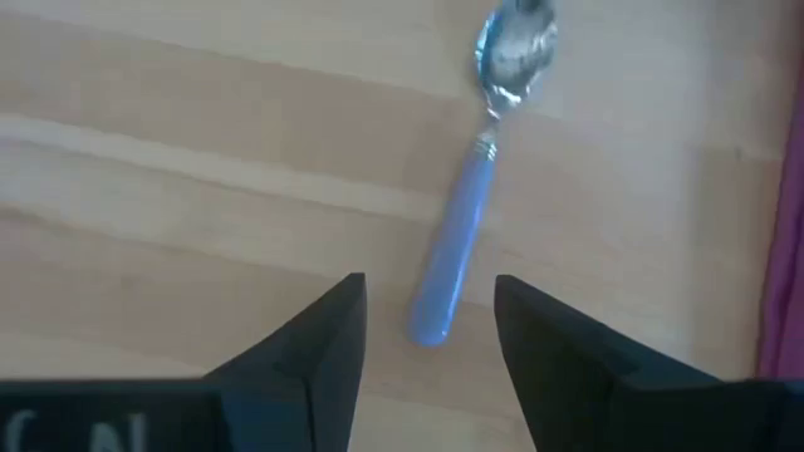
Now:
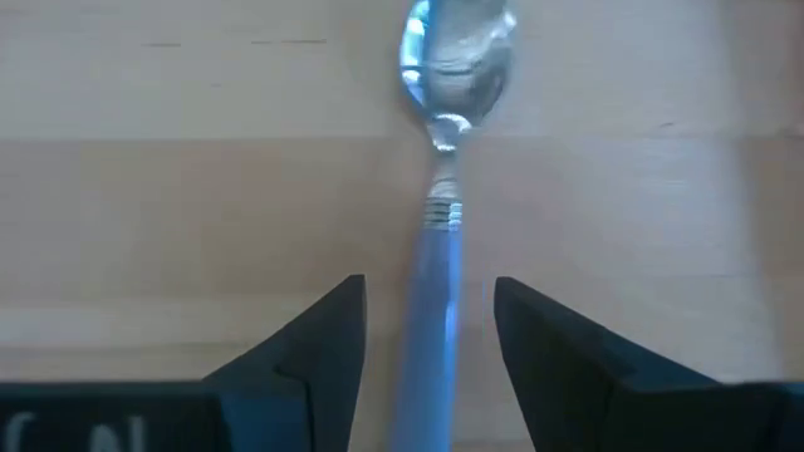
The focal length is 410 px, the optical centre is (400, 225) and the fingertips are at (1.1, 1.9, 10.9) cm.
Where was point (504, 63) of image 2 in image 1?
[545, 58]
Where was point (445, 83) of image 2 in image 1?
[500, 65]
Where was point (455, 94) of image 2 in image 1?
[507, 75]
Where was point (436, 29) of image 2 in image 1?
[501, 26]
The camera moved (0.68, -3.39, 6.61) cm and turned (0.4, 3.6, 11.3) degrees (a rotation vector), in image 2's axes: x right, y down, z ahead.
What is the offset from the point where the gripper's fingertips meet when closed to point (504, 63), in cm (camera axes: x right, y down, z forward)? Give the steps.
In image 1: (545, 58)
Lens distortion: small
Corrected for the turn = (545, 58) rotated by (-0.4, -3.6, -11.3) degrees = (482, 42)
Parallax in x = 482 − 504 = -22 px
Pixels from centre = 482 − 400 = 82 px
Depth = (focal length × move right − pixels from centre × move ahead) / parallax = (410 × 0.68 − 82 × 6.61) / (-22) = (278.8 − 542.02) / (-22) = -263.22 / (-22) = 12.0 cm
Right of the camera = (x − centre x) × depth / focal length = (504 − 400) × 12.0 / 410 = 3.0 cm
Down from the camera = (y − centre y) × depth / focal length = (63 − 225) × 12.0 / 410 = -4.7 cm
Offset = (right, down, depth) − fingertips = (3.0, -4.7, 12.0) − (1.1, 1.9, 10.9) = (1.9, -6.6, 1.1) cm
Would the fingertips close on that exact spot? no
